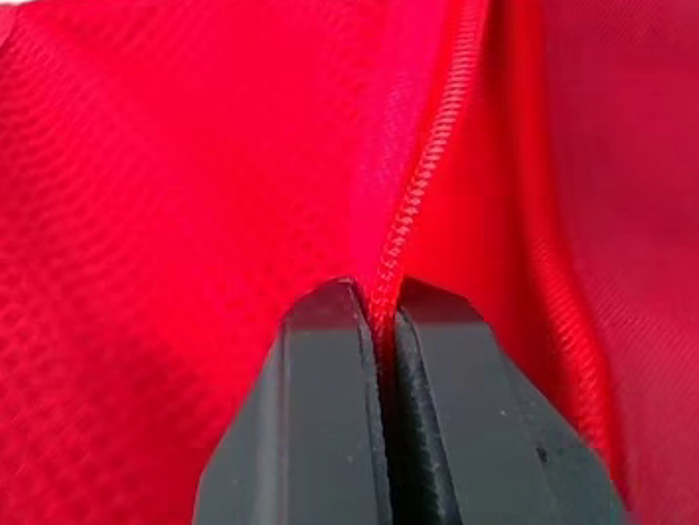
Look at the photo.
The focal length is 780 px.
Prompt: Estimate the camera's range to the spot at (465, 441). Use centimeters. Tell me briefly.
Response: The spot at (465, 441) has a depth from the camera of 6.4 centimeters.

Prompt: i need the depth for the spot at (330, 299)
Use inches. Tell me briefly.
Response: The distance from the camera to the spot at (330, 299) is 3.2 inches.

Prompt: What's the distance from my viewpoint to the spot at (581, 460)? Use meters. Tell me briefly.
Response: From the lens, the spot at (581, 460) is about 0.065 meters away.

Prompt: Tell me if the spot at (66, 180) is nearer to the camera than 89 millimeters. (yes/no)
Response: no

